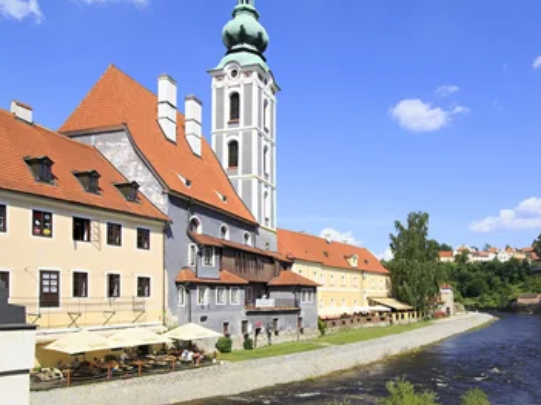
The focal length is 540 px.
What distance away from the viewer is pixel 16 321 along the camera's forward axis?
16.5 feet

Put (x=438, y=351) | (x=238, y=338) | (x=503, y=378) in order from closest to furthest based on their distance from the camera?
(x=503, y=378) → (x=238, y=338) → (x=438, y=351)

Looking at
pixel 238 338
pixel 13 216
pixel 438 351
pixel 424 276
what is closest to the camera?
pixel 13 216

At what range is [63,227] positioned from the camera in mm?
24864

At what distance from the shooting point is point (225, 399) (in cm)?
2278

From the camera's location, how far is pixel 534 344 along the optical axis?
45.3 meters

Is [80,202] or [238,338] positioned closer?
[80,202]

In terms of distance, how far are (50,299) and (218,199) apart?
16977 millimetres

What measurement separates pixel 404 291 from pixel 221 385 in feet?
162

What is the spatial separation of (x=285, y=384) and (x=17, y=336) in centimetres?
2338

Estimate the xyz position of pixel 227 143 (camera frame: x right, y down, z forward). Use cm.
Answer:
(-362, -496, 4655)

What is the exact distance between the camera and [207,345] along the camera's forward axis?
3091 centimetres

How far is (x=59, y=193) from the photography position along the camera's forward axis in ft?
81.6

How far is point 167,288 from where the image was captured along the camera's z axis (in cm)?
3028

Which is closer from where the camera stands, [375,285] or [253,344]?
[253,344]

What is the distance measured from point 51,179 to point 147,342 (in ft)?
28.4

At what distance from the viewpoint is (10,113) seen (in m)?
28.1

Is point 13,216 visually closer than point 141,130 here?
Yes

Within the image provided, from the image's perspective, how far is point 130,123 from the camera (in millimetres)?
33694

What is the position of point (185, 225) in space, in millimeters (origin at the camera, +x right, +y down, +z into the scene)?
(-5052, 1419, 32818)

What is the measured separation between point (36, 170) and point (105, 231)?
4202mm

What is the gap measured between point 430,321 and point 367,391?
45.7 meters

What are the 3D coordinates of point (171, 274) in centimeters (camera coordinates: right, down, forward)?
(-552, 411, 3075)
